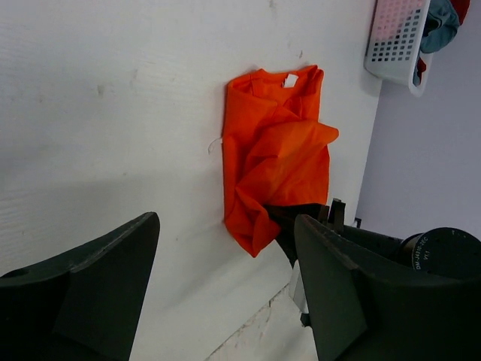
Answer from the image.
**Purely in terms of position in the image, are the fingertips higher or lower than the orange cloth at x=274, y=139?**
lower

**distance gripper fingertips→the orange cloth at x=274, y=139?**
approx. 21 centimetres

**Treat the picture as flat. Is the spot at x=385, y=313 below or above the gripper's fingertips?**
below

